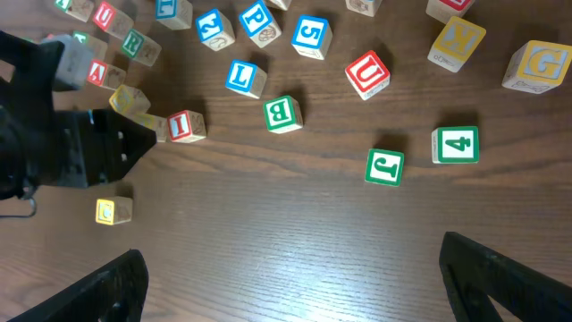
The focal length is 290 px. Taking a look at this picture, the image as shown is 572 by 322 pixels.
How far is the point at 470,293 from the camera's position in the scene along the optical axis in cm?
8.2

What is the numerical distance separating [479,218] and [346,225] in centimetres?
11.9

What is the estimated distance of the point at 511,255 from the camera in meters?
0.250

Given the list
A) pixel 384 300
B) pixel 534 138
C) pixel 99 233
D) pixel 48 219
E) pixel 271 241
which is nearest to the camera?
pixel 534 138

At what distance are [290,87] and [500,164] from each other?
0.695 ft

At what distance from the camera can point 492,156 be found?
0.841ft

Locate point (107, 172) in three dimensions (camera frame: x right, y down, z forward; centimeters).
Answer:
(-15.8, 1.1, 26.0)

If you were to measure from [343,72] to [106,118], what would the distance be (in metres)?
0.232

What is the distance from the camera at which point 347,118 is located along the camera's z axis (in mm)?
299

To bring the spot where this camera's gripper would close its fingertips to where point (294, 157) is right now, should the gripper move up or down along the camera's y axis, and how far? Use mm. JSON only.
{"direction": "up", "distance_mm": 37}

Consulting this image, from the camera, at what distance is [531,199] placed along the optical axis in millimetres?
247

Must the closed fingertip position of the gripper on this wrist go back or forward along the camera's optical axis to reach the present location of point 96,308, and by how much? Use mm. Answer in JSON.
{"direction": "back", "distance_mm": 22}

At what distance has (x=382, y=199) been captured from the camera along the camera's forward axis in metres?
0.286

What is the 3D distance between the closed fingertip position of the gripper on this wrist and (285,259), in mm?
234

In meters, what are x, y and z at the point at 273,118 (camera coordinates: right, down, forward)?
(-0.009, -0.041, 0.292)

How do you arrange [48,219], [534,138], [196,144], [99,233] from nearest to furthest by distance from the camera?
[534,138]
[196,144]
[99,233]
[48,219]

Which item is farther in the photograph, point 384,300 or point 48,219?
point 48,219

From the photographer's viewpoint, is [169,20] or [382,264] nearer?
[382,264]

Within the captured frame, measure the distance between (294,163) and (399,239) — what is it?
0.423 ft

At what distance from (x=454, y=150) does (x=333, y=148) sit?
0.110 meters

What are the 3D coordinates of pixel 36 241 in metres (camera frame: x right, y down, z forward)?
(-0.387, 0.127, 0.450)

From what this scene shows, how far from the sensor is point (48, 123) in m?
0.237

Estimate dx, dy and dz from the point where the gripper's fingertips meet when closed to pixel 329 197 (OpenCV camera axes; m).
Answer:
(0.048, 0.004, 0.208)

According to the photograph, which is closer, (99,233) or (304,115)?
(304,115)

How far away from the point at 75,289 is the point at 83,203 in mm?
425

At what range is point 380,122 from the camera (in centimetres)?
28.8

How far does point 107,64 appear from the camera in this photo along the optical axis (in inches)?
14.56
